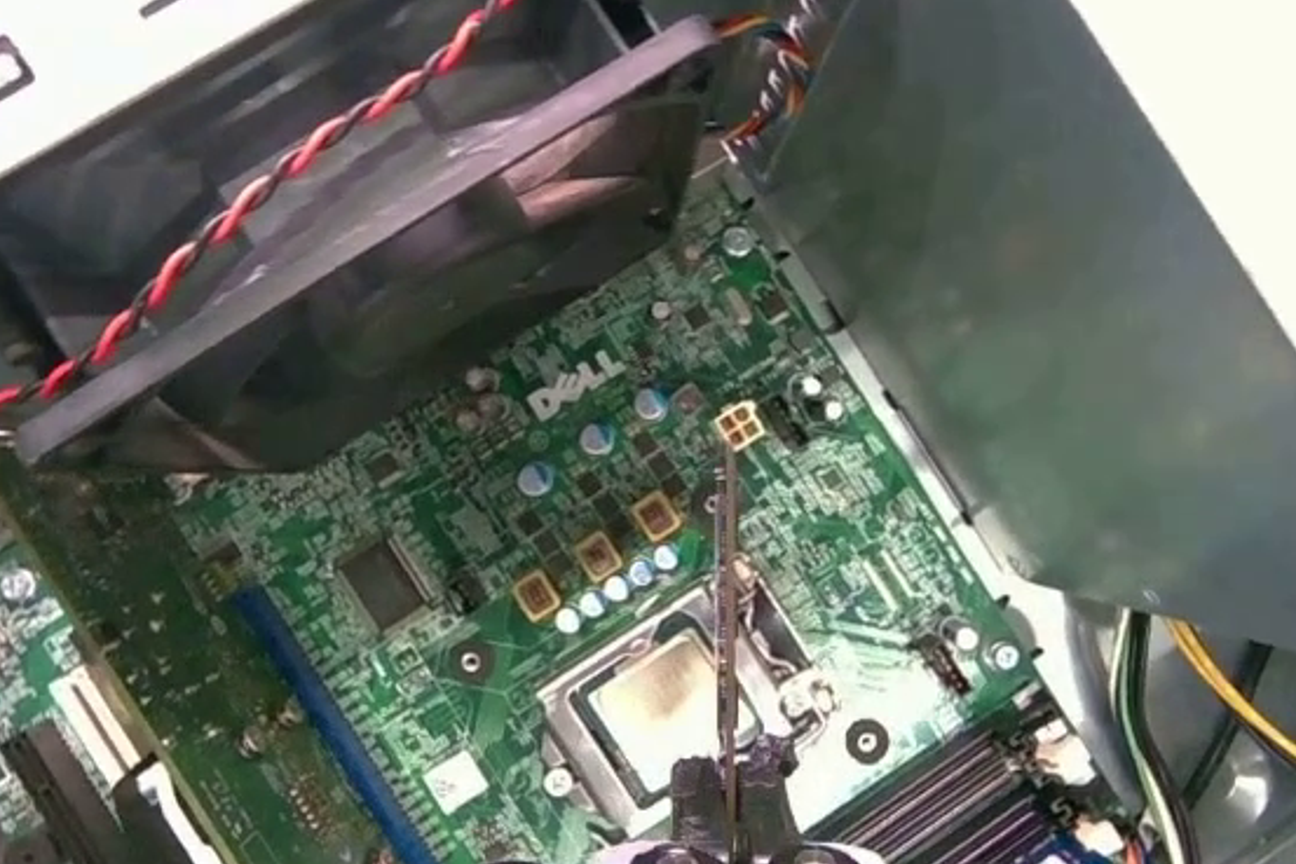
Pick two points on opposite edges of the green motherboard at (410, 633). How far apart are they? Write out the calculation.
Real span ~ 18.4 cm
Edges: (147, 732), (897, 451)
Span in pixels = sqrt((897 - 147)**2 + (732 - 451)**2) = 801 px
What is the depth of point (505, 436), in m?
0.24
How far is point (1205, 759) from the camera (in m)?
0.26
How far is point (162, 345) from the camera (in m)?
0.10
